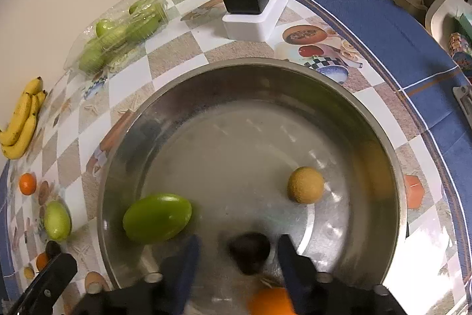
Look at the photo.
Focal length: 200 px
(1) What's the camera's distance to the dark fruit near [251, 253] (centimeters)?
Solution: The estimated depth of the dark fruit near [251, 253] from the camera is 12.2 cm.
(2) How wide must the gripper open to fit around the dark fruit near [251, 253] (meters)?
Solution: For the dark fruit near [251, 253], the width is 0.027 m.
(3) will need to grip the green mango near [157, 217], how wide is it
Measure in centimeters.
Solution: Measured across, the green mango near [157, 217] comes to 3.7 cm.
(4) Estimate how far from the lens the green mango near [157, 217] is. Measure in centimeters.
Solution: The camera sees the green mango near [157, 217] at a depth of 13.6 cm.
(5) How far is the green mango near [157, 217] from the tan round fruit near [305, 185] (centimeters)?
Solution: Between the green mango near [157, 217] and the tan round fruit near [305, 185], the distance is 10.4 cm.
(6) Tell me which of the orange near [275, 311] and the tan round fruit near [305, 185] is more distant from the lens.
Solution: Seen from the camera, of the orange near [275, 311] and the tan round fruit near [305, 185] the further one is the tan round fruit.
